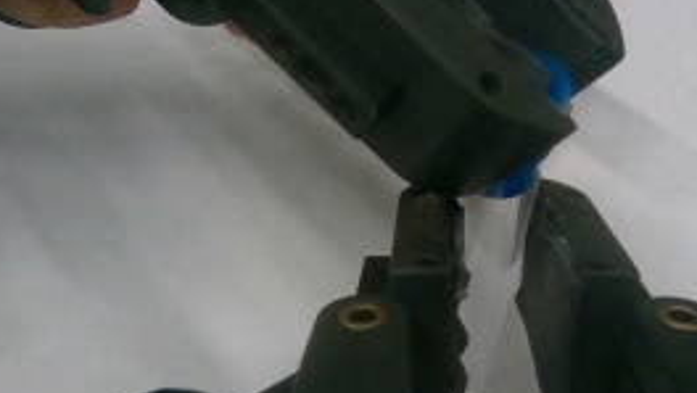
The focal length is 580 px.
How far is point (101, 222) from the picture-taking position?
0.246 meters

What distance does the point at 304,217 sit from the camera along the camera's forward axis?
23.8 cm

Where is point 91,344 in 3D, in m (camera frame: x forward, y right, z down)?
(0.215, -0.089, 0.052)

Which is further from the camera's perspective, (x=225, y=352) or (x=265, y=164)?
(x=265, y=164)

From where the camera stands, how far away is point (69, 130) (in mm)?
279

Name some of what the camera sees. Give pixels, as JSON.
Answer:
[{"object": "clear test tube", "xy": [495, 259]}]

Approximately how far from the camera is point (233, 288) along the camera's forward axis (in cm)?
22.2

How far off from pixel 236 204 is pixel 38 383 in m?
0.091

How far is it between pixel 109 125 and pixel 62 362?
11.3 centimetres

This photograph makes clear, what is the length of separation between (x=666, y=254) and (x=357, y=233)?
0.122 meters

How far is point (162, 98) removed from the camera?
0.941 ft

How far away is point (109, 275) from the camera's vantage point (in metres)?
0.231

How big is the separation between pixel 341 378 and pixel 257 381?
14.8 centimetres

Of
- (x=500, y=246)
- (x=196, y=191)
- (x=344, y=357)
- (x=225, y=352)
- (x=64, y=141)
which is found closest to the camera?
(x=344, y=357)

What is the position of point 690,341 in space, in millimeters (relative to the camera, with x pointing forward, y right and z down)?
(61, 39, 17)

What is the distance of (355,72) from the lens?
0.212ft

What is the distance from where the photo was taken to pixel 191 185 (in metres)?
0.253

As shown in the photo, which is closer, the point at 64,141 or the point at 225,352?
the point at 225,352
